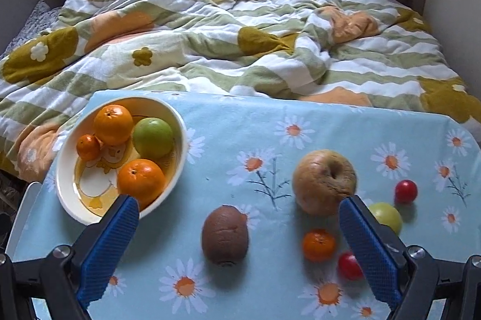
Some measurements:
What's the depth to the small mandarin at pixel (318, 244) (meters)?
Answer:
approximately 0.225 meters
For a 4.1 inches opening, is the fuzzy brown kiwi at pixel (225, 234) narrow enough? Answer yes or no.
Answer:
yes
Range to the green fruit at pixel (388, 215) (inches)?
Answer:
approximately 8.4 inches
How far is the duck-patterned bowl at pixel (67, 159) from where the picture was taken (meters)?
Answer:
approximately 0.308 meters
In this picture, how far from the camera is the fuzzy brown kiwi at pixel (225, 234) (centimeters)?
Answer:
approximately 23.3 centimeters
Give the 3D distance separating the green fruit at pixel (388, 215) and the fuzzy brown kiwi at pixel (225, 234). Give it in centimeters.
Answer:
approximately 16.5 centimeters
